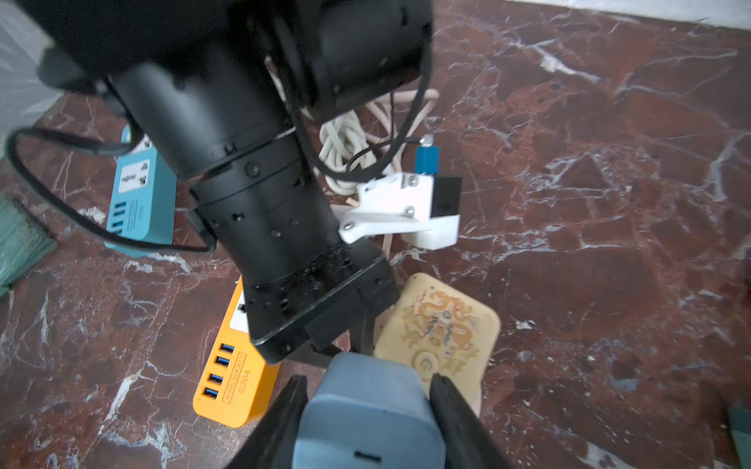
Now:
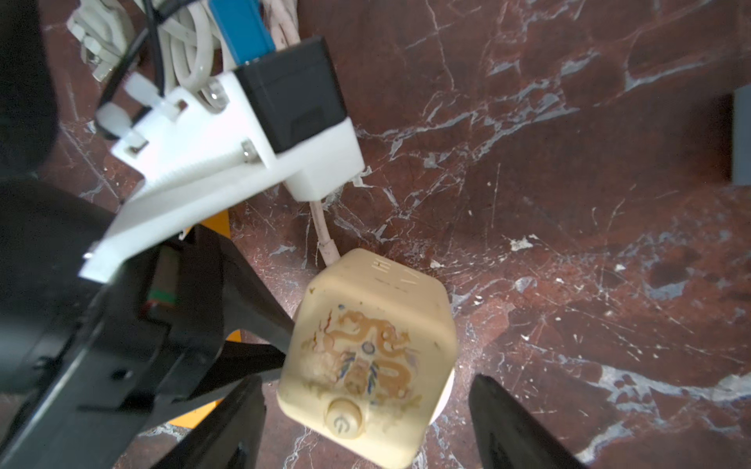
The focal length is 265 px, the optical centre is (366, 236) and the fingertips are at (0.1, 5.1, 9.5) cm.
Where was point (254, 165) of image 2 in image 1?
[410, 219]
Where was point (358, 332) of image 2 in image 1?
[441, 304]
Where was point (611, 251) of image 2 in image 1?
[584, 344]
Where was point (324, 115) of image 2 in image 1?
[449, 208]
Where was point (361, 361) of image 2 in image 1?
[442, 323]
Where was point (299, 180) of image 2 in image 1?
[426, 235]
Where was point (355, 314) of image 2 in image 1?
[441, 292]
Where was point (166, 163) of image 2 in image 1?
[371, 201]
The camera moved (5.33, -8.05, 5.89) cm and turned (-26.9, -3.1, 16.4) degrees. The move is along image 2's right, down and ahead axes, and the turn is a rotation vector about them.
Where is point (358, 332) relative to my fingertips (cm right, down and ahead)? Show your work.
In image 1: (441, 304)
Lens distortion: small
Without the rotation = (441, 304) rotated by (26.9, 3.1, -16.4) degrees = (456, 152)
Parallax in y = 152 - 332 = -180 px
Pixels from centre = 152 - 236 = -84 px
Depth = (focal length · move down - pixels from centre · move ahead) / parallax = (265 · (-8.05) - (-84) · 5.89) / (-180) = (-2133.25 - (-494.76)) / (-180) = -1638.49 / (-180) = 9.1 cm
Right of the camera ≈ -0.3 cm
Down from the camera ≈ 3.1 cm
From the fingertips = (right, down, depth) - fingertips = (-0.3, 3.1, 9.1) - (0.1, 5.1, 9.5) = (-0.4, -2.0, -0.4) cm
Between the fingers? no
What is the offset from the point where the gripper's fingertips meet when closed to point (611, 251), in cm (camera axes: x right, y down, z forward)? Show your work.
In image 1: (584, 344)
Lens distortion: small, but non-square pixels can throw off triangulation
Depth by eye ≈ 14.7 cm
Right of the camera = (x - centre x) · depth / focal length = (611 - 366) · 14.7 / 265 = 13.6 cm
Down from the camera = (y - centre y) · depth / focal length = (251 - 236) · 14.7 / 265 = 0.8 cm
From the fingertips = (right, down, depth) - fingertips = (13.6, 0.8, 14.7) - (0.1, 5.1, 9.5) = (13.5, -4.3, 5.2) cm
Between the fingers? no
